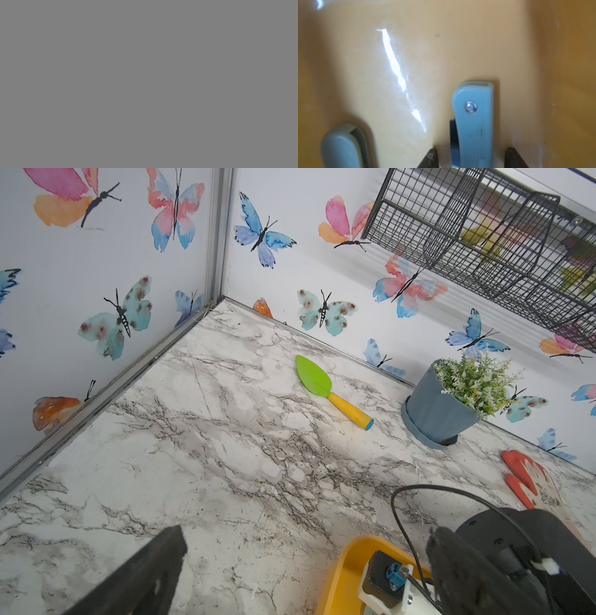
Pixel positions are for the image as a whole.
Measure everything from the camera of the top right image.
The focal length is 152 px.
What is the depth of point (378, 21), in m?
0.079
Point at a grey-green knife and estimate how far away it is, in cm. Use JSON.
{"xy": [342, 166], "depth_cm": 8.8}
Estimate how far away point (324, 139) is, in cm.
8.5
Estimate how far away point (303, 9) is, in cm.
7.4
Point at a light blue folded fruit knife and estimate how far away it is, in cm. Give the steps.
Position in the image: (475, 136)
Endpoints: (459, 144), (493, 144)
Span in pixels = 493 − 459 = 34 px
Actual span ≈ 1.8 cm
Distance from the camera = focal length × actual span / span in pixels = 152 × 1.8 / 34 = 8.0 cm
